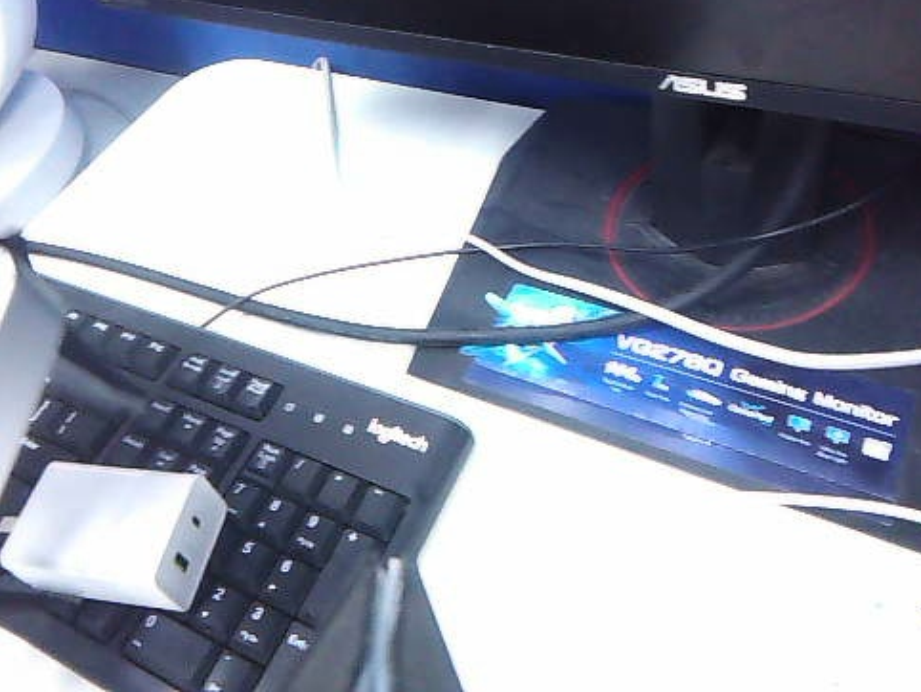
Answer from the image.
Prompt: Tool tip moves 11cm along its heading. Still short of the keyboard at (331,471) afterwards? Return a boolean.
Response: True

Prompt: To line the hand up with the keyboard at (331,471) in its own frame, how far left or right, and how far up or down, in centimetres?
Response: Left: 5.3cm / down: 19.7cm

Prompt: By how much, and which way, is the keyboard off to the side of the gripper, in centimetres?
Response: Left: 5.3cm

